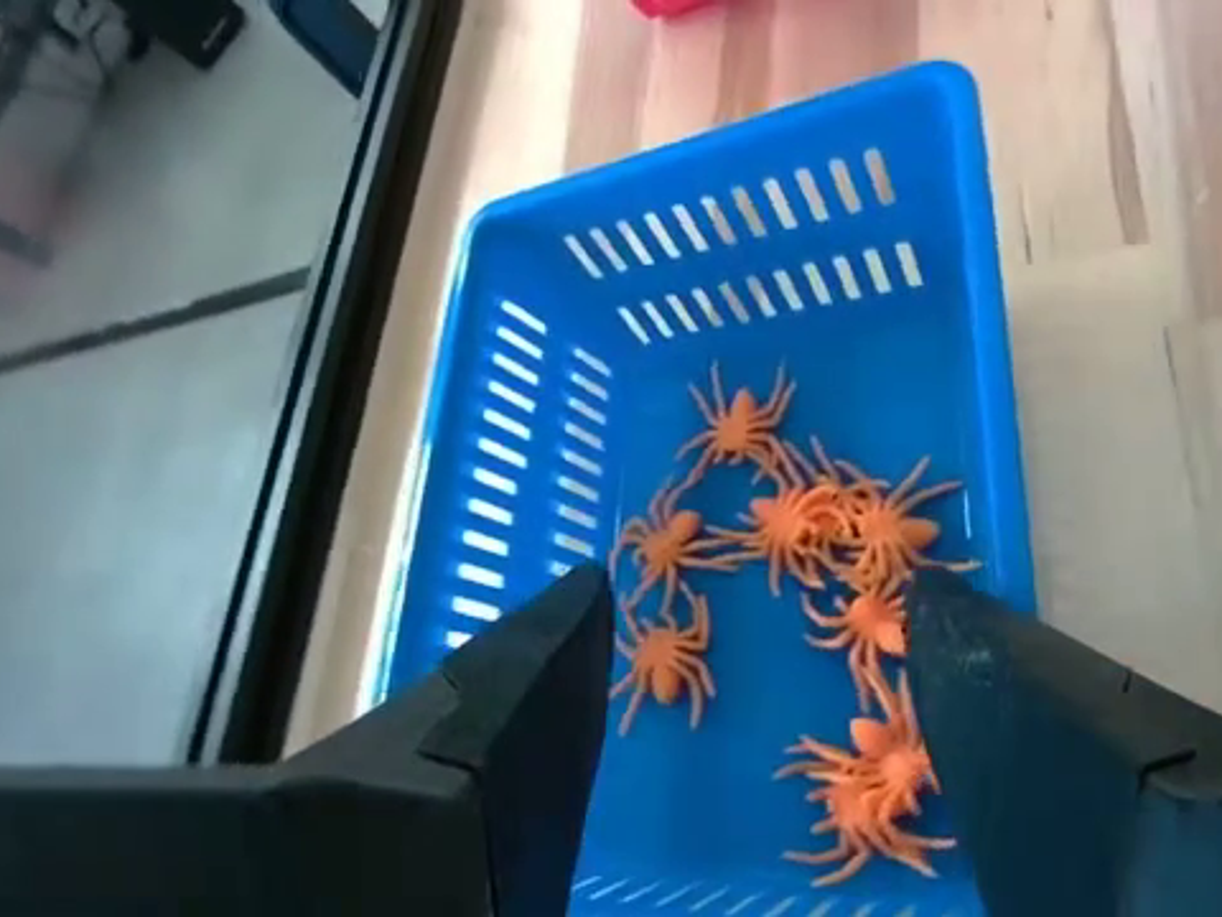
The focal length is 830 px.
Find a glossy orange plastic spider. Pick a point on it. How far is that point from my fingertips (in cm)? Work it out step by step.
Where the fingertips would meet: pixel (769, 609), depth ≈ 11.0 cm
Glossy orange plastic spider: pixel (871, 620), depth ≈ 16.5 cm
Forward = object depth − fingertip depth = 16.5 − 11.0 = 5.5 cm
Right of the fingertips ≈ 2.6 cm
Down from the fingertips ≈ 1.2 cm
Distance = √(forward² + right² + down²) = √(5.5² + 2.6² + 1.2²) = 6.2 cm
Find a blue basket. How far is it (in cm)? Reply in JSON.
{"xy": [734, 253], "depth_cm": 18.5}
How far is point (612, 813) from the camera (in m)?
0.18
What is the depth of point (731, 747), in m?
0.17
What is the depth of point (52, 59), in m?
3.33
